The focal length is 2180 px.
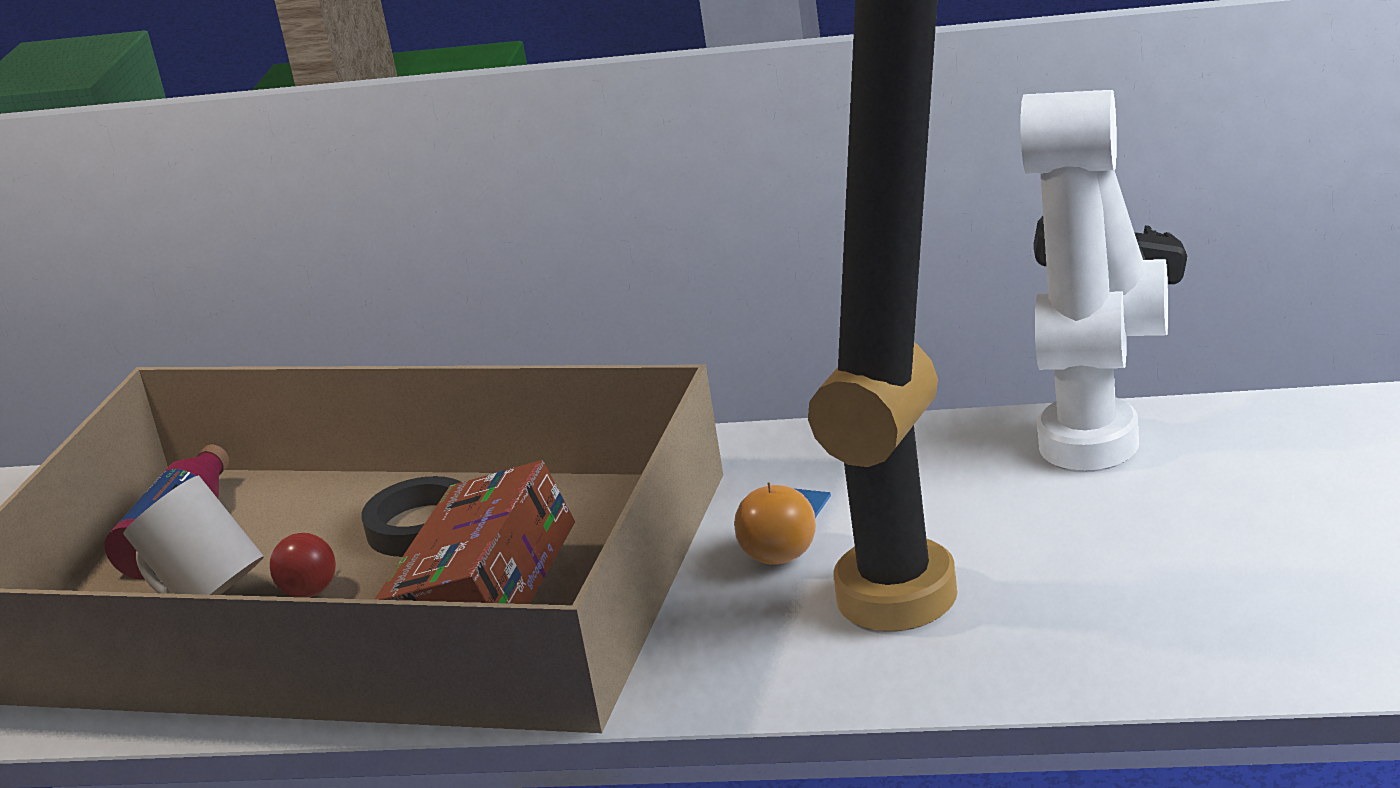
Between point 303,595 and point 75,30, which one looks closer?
point 303,595

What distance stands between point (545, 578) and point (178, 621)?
0.332 metres

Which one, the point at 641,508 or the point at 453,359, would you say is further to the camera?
the point at 453,359

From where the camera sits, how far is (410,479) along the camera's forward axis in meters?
2.109

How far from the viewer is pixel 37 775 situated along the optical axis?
72.36 inches

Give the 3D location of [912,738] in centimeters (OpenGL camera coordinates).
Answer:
(16.6, -26.9, -170.2)

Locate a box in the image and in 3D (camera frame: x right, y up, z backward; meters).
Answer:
[486, 541], at (-0.181, -0.125, -1.853)

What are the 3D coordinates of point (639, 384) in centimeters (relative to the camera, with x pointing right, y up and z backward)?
(-5.7, 0.9, -205.2)

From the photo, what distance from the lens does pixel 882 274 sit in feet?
5.481

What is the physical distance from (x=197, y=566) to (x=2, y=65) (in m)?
2.812

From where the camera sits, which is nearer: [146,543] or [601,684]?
[601,684]

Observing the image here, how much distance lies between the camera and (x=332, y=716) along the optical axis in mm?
1817

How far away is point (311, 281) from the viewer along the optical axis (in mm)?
2523

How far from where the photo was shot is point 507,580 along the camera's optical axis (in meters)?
1.853

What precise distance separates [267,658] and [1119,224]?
0.825m

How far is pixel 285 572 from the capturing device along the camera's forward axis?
195.9cm

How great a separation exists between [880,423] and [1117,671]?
0.272 meters

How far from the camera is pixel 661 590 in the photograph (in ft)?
6.233
